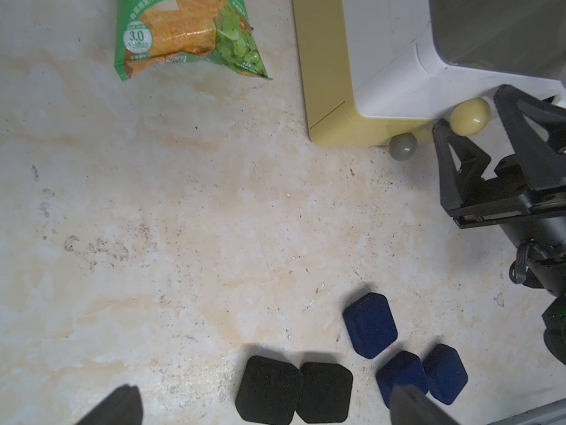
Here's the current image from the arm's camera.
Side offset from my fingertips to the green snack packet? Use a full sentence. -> To line the gripper up with the green snack packet, it needs to move 2.2 inches to the left.
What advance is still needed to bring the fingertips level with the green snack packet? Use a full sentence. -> The forward offset of the green snack packet from the gripper's fingertips along the approach axis is 7.3 inches.
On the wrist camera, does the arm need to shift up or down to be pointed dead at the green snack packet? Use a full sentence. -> In the wrist camera image, pointing straight at the green snack packet requires the gripper to move up.
